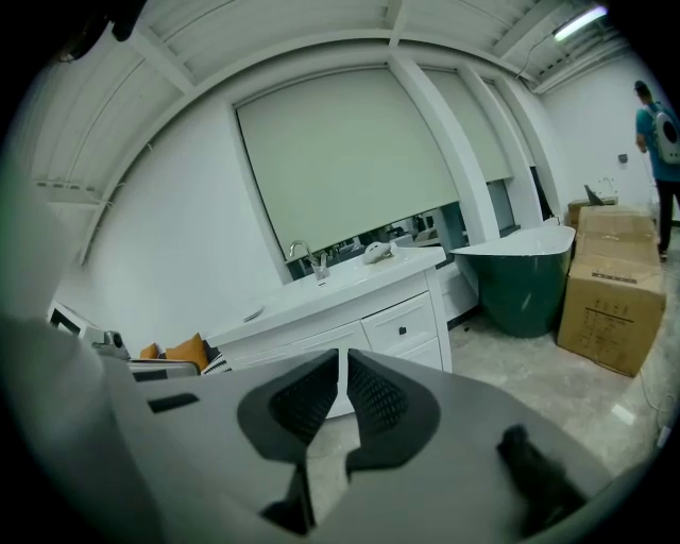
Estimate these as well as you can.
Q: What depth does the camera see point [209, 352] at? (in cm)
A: 102 centimetres
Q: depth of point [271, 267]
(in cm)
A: 102 centimetres
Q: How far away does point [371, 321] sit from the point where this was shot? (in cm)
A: 60 centimetres
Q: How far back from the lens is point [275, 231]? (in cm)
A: 119 centimetres
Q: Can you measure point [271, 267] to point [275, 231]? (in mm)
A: 346 millimetres
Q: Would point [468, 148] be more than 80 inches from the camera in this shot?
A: no
